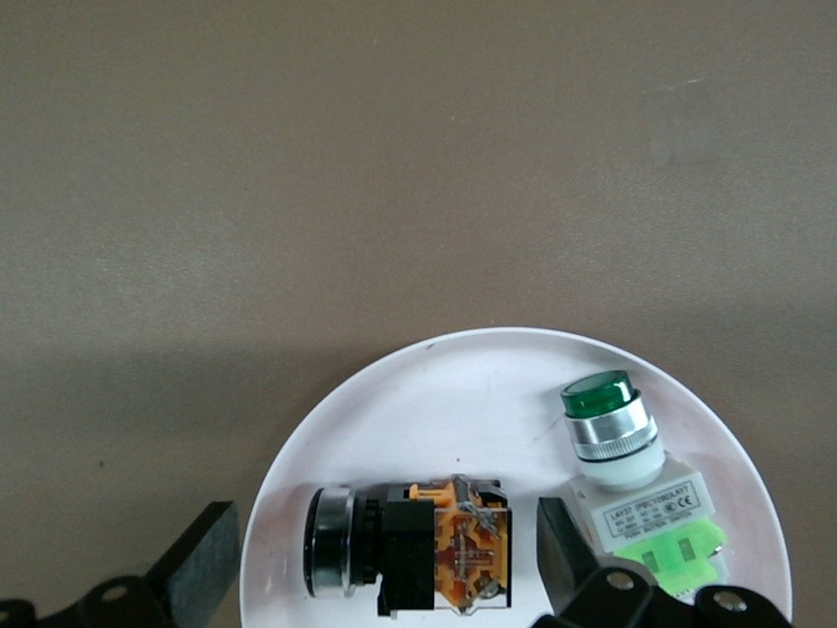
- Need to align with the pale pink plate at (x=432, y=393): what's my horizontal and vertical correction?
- The end effector points straight at the pale pink plate at (x=432, y=393) after shifting 1.4 centimetres to the right and 3.4 centimetres up.
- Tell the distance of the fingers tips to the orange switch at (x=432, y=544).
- The orange switch at (x=432, y=544) lies roughly 1.7 centimetres from the fingertips.
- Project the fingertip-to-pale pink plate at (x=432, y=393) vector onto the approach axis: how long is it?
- The remaining forward travel before the fingers are even with the pale pink plate at (x=432, y=393) is 2.4 centimetres.
